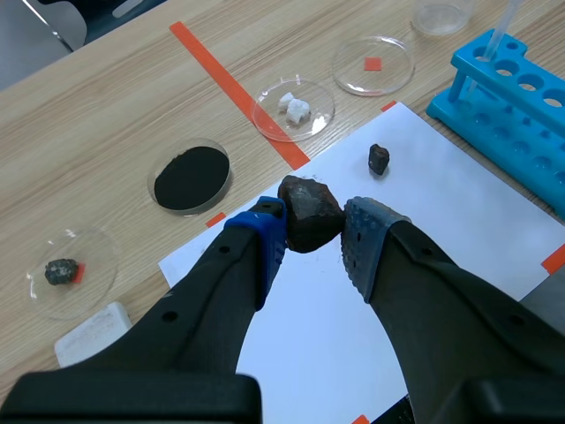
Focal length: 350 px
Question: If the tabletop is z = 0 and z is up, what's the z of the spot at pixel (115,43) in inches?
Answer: 0.0

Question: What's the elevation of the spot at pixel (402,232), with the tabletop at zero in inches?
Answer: 7.3

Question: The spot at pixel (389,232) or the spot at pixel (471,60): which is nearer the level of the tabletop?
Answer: spot at pixel (471,60)

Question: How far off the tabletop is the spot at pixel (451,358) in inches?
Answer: 7.7

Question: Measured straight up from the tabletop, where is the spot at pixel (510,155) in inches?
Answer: 0.6

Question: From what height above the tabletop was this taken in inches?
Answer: 11.4

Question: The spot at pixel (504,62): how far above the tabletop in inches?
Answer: 2.7

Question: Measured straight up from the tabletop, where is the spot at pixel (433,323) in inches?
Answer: 7.5

